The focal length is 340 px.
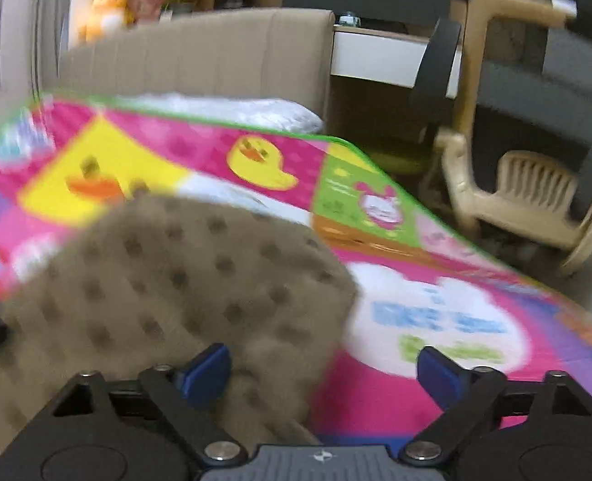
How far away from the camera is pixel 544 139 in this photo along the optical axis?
0.59 m

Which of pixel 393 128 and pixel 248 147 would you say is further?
pixel 393 128

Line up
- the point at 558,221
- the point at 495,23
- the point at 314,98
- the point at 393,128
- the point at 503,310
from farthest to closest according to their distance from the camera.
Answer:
the point at 393,128, the point at 314,98, the point at 558,221, the point at 495,23, the point at 503,310

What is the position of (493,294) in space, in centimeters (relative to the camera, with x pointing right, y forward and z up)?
(16.0, 24.0, -4.1)

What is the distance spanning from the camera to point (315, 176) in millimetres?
605

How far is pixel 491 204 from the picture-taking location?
0.65 m

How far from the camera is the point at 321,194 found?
1.875 feet

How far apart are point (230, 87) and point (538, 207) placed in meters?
1.03

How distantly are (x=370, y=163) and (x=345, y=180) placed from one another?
0.09 m

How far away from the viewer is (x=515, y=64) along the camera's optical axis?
1.775 feet

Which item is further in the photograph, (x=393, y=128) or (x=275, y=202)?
(x=393, y=128)

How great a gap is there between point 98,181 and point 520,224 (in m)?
0.81

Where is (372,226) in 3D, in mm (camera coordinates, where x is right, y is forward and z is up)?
(121, 531, 23)

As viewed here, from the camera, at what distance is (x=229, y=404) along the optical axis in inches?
4.69

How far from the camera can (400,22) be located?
1.15 meters

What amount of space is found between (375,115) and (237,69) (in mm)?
559

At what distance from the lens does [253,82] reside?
108.3cm

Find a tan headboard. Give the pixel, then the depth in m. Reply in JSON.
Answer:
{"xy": [200, 53], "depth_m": 1.093}
